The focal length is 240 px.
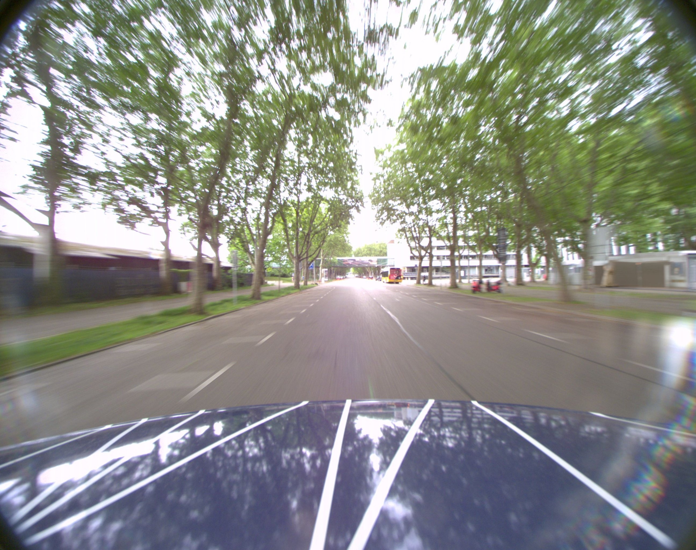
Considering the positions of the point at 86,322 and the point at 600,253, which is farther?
the point at 600,253

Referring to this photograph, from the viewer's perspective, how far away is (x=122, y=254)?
73.7 feet

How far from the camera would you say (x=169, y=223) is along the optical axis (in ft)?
61.3

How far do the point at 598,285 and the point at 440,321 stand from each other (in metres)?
21.5

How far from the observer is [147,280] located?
18584 mm

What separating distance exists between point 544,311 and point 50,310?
23.3m

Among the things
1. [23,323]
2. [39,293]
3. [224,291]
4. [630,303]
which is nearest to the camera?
[23,323]

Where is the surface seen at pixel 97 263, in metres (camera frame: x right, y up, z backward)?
(-18.96, 1.11, -18.41)

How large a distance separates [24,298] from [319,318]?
566 inches

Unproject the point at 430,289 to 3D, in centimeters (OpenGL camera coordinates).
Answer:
(936, -137, -2815)

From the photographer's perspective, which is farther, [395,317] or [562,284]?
[562,284]

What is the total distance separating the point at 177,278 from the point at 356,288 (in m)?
18.8

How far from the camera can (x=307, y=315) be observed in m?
10.7

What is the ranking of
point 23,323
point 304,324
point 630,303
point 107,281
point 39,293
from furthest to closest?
point 107,281 > point 630,303 > point 39,293 > point 23,323 > point 304,324

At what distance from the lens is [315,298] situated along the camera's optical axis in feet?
61.4

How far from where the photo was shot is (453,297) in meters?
18.6

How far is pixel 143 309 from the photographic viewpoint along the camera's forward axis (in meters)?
13.3

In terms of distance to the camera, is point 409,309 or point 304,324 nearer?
point 304,324

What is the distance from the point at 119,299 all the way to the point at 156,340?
1228 centimetres

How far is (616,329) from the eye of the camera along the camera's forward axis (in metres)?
8.01

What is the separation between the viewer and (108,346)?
23.0ft

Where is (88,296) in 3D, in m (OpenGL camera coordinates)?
(-15.36, -1.13, -14.40)

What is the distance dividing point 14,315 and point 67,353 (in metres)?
8.30
